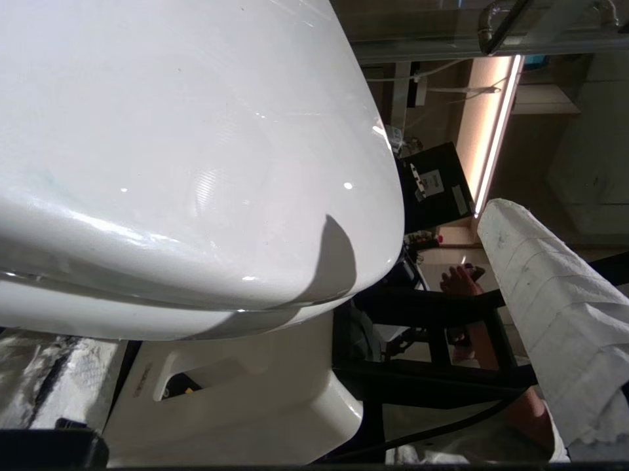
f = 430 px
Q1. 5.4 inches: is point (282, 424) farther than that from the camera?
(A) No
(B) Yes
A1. B

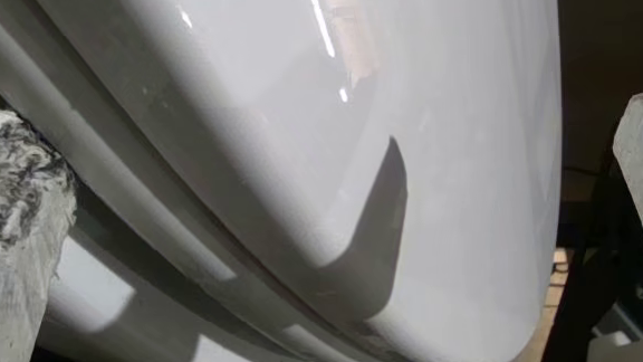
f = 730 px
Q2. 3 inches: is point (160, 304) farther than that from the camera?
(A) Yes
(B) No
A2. A

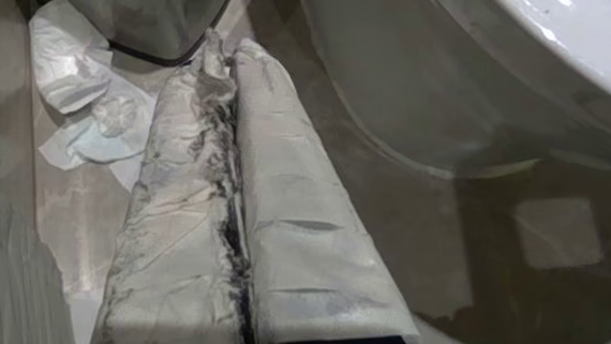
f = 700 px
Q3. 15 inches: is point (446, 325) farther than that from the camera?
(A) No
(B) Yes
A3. B

